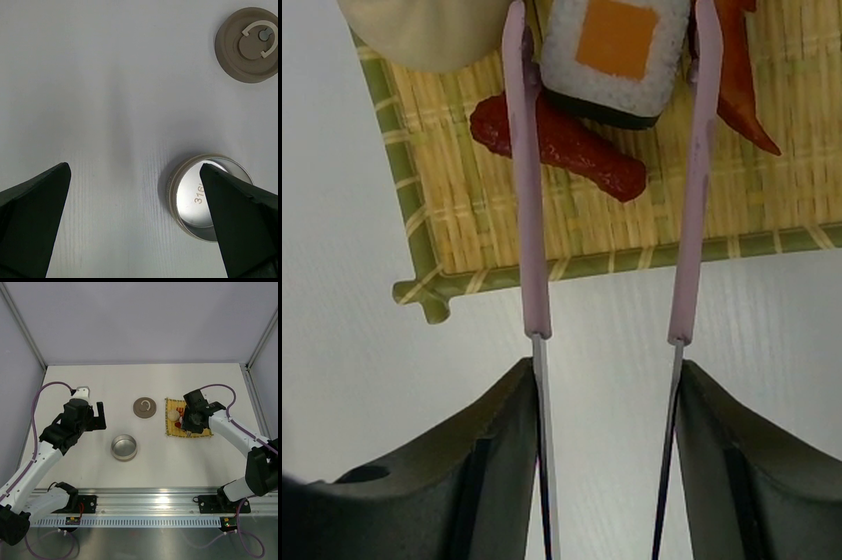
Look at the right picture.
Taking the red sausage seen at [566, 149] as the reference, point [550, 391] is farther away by 7 centimetres.
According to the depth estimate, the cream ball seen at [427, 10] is 16 centimetres from the camera.
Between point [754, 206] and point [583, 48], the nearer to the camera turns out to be point [583, 48].
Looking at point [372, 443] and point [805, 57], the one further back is point [372, 443].
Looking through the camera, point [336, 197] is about 24 centimetres away.
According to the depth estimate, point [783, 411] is 23 centimetres from the camera.
